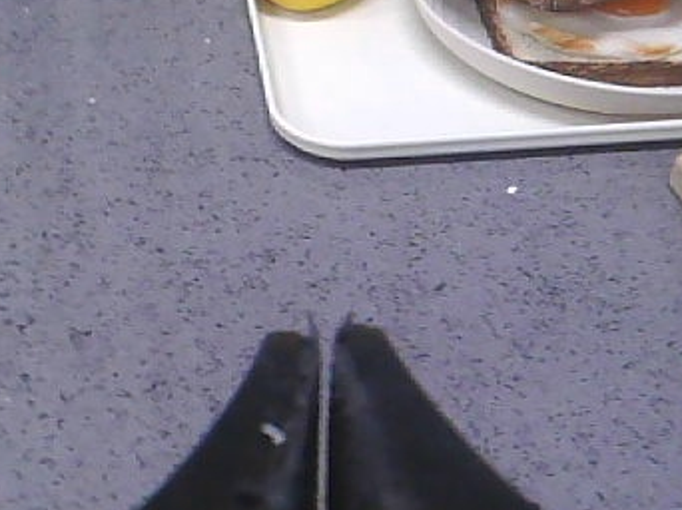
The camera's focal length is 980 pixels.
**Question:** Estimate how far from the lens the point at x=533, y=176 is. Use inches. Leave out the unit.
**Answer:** 16

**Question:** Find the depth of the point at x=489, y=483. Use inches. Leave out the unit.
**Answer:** 3

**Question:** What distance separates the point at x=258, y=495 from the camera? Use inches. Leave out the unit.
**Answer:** 3

